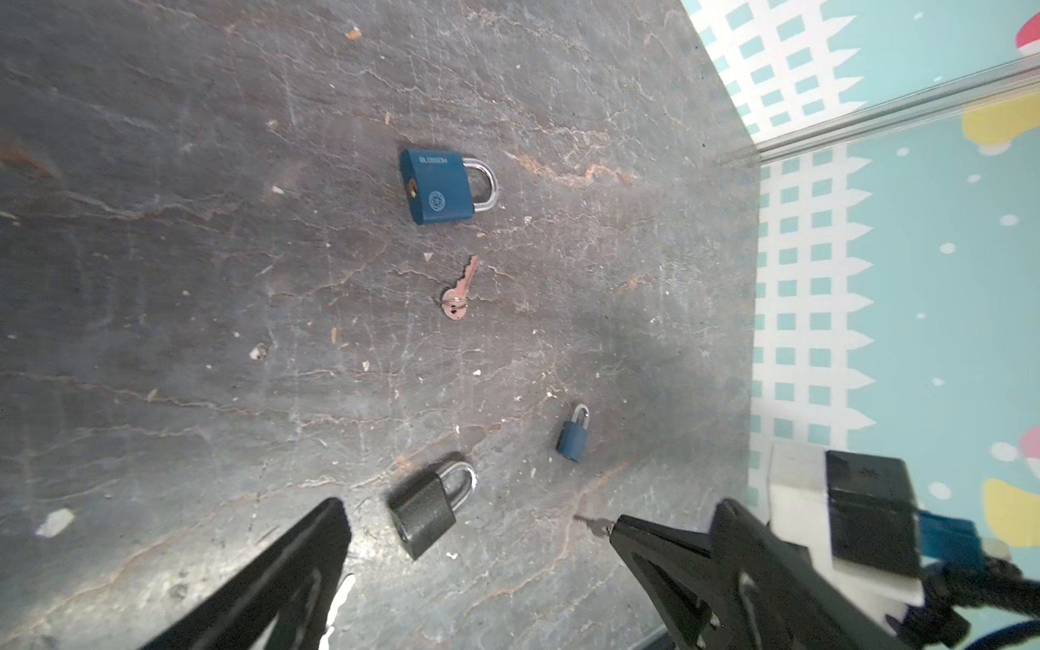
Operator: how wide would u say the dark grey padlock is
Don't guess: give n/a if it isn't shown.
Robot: about 3.3 centimetres
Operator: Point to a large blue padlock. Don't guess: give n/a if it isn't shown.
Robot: (x=440, y=188)
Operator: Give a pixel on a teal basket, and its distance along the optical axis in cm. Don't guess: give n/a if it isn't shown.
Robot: n/a
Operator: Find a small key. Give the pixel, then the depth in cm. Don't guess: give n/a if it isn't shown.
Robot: (x=593, y=522), 31.9 centimetres
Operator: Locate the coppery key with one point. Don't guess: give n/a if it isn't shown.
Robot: (x=461, y=284)
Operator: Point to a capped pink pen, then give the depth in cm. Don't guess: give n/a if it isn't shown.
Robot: n/a
